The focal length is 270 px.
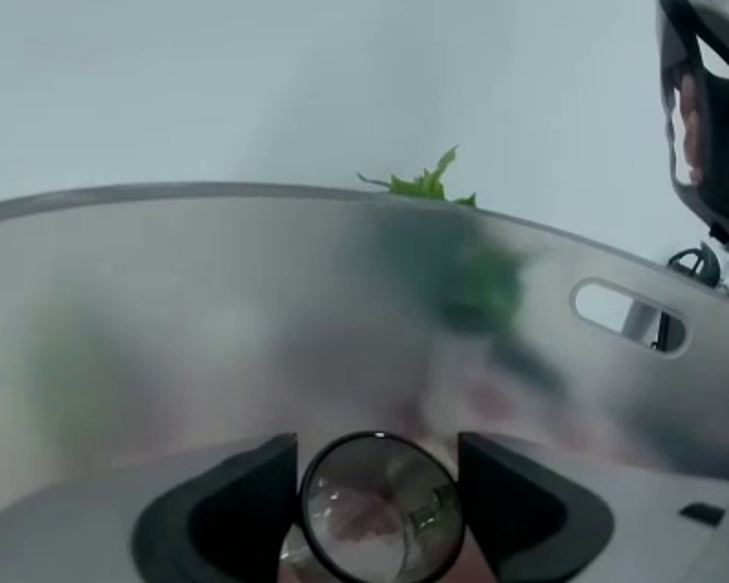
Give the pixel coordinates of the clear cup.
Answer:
[380, 521]

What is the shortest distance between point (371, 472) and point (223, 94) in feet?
1.286

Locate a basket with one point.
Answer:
[154,295]

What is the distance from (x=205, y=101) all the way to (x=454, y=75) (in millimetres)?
325

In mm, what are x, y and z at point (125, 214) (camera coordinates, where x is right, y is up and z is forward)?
(-63, 21, 59)

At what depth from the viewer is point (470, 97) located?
33.7cm

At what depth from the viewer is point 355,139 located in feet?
1.081

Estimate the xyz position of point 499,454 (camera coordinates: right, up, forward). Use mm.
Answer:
(38, -46, 65)

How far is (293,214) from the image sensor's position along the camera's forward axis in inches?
3.82

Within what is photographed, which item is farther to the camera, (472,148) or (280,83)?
(472,148)

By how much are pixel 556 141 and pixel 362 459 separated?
1.844 feet

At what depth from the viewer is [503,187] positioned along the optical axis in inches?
15.96

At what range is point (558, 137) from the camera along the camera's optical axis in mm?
392

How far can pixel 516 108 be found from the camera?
35.7cm

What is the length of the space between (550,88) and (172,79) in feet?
1.837

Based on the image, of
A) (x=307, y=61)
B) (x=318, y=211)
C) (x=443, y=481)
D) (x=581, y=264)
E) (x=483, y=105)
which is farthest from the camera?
(x=483, y=105)

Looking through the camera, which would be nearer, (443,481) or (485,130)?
(443,481)

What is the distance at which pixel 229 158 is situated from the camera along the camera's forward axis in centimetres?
30.2

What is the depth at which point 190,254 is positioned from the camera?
77mm
